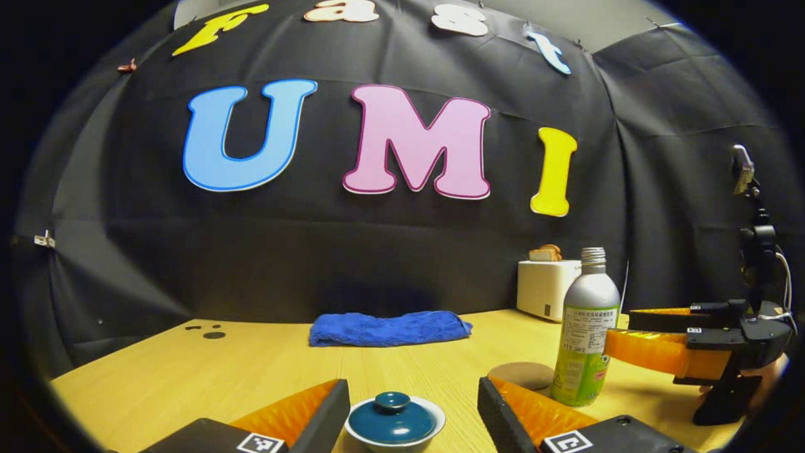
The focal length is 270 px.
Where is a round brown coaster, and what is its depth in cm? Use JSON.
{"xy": [520, 374], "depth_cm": 31.0}
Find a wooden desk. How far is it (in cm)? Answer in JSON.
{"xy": [412, 355], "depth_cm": 42.9}
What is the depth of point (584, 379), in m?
0.20
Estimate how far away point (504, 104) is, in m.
0.61
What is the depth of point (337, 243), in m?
0.58
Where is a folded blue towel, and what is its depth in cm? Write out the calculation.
Pixel: (389, 328)
Endpoints: (309, 331), (471, 327)
Size in pixels = √((471 - 309)² + (331 - 327)²) = 162 px
Real size ≈ 32.4 cm
Distance from the camera = focal length × real size / size in pixels = 270 × 32.4 / 162 = 54.0 cm
